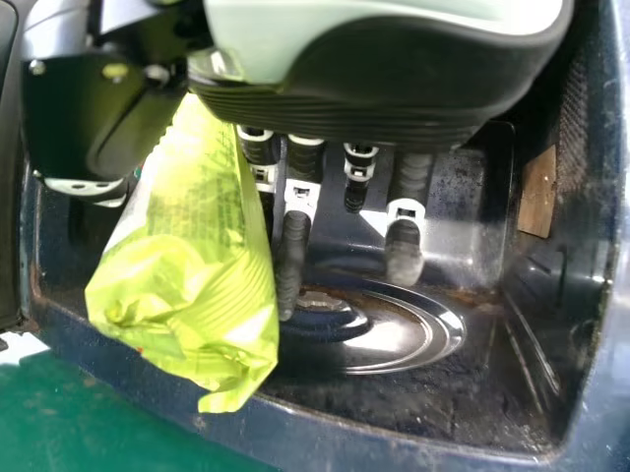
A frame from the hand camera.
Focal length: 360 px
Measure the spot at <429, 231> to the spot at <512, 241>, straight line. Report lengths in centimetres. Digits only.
10.8
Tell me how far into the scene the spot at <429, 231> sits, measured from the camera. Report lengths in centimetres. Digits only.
40.3
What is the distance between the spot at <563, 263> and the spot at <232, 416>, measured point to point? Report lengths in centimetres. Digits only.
16.9
